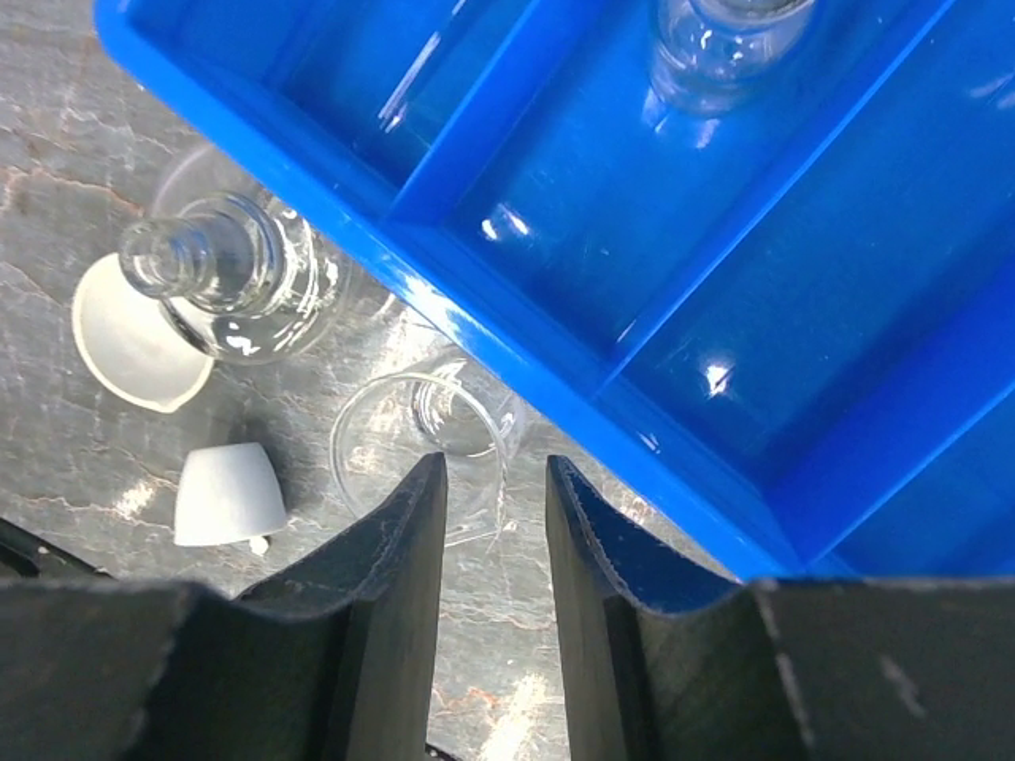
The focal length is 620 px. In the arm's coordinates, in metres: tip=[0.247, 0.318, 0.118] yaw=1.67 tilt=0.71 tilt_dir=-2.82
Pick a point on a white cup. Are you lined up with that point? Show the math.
White cup: pixel (230, 495)
Going straight down, the gripper lands at: (546, 390)
Error right in the picture ≈ -0.124 m
Error up in the picture ≈ -0.040 m
Picture right, in the arm's axes = (cos(yaw), sin(yaw)) = (cos(1.67), sin(1.67)) = (-0.099, 0.995)
Picture up, in the arm's axes = (-sin(yaw), cos(yaw)) = (-0.995, -0.099)
Move = error right × picture right + error up × picture up = -0.124 × (-0.099, 0.995) + (-0.040) × (-0.995, -0.099) = (0.052, -0.119) m
Goal = tip + move = (0.247, 0.318) + (0.052, -0.119) = (0.299, 0.199) m
Distance to move = √(0.052² + (-0.119)²) = 0.130 m
Lined up (within 0.02 m)? 0.130 ≥ 0.02, so no
